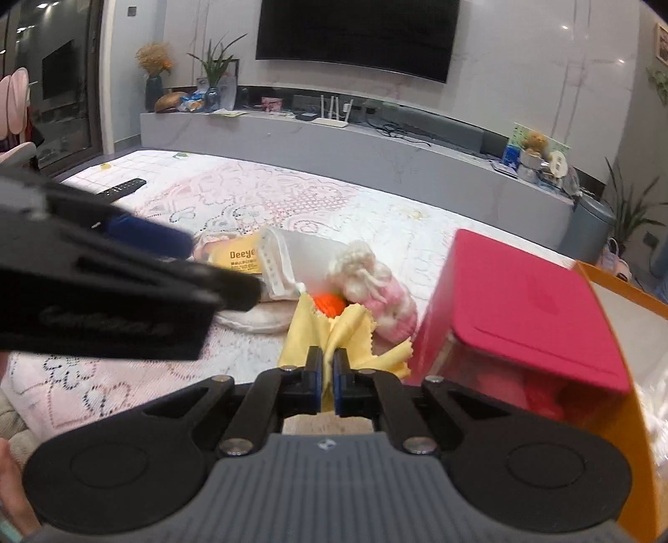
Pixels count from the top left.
Find the depth of pixel (463, 46).
1.21 m

From this vantage point, how far off is pixel (241, 198)?
0.45 m

Depth reading at pixel (593, 325)?
0.14 m

Camera-to-pixel (494, 191) range?
1.40 m

